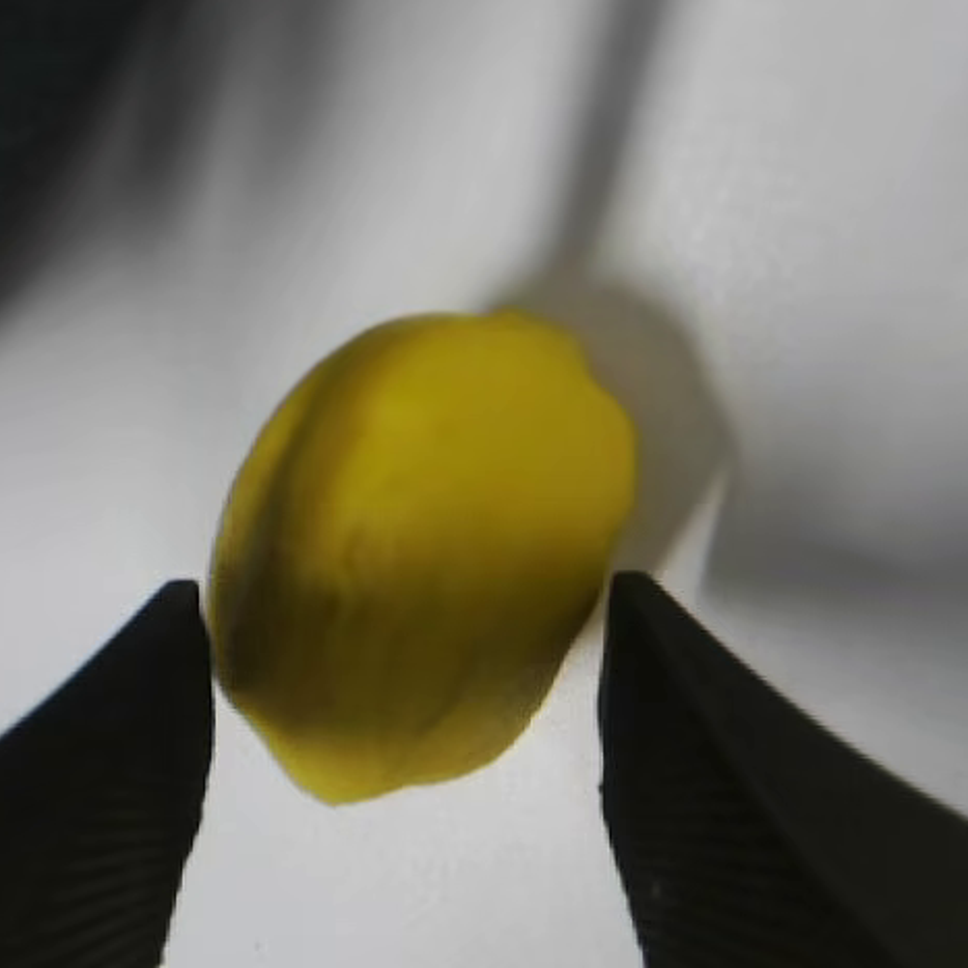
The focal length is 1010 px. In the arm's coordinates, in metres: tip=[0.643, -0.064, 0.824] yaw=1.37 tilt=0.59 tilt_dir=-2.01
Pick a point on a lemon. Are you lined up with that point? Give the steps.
Lemon: pixel (425, 546)
Spot straight below the gripper: (540, 533)
Gap right in the image ≈ 0.008 m, ignoring height (the point only appears left of the landing spot because of the viewpoint)
Gap up in the image ≈ 0.017 m
Image right, in the arm's axes = (cos(yaw), sin(yaw)) = (cos(1.37), sin(1.37)) = (0.199, 0.980)
Image up, in the arm's axes = (-sin(yaw), cos(yaw)) = (-0.980, 0.199)
Move = gap right * image right + gap up * image up = 0.008 * (0.199, 0.980) + 0.017 * (-0.980, 0.199) = (-0.015, 0.011) m
Target = tip + move = (0.643, -0.064) + (-0.015, 0.011) = (0.628, -0.053) m
Distance to move = sqrt((-0.015)^2 + 0.011^2) = 0.019 m
Lined up (within 0.02 m)? 0.019 < 0.02, so yes
